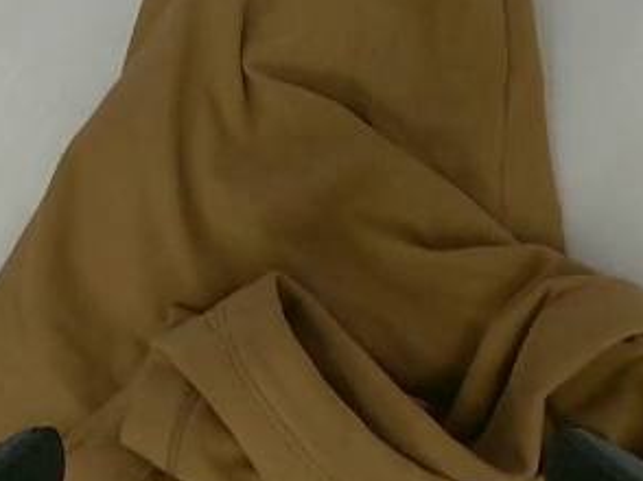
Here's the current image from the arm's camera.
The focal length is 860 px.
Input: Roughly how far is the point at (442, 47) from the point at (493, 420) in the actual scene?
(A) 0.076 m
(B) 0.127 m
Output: (B)
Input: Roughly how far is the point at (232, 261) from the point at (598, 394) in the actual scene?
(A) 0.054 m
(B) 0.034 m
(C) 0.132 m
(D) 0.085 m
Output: (C)
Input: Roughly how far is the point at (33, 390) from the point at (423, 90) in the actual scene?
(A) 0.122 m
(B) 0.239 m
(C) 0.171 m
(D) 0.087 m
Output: (C)
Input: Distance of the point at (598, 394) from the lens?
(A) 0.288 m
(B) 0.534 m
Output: (A)
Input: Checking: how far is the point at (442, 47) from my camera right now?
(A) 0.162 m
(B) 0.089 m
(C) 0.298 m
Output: (C)
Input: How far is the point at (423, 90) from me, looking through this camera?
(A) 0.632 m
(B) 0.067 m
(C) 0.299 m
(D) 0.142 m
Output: (C)
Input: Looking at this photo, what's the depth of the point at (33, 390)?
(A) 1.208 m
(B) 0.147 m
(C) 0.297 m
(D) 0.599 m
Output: (C)
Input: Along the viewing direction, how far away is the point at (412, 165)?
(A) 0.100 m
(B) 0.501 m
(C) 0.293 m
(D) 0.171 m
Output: (C)
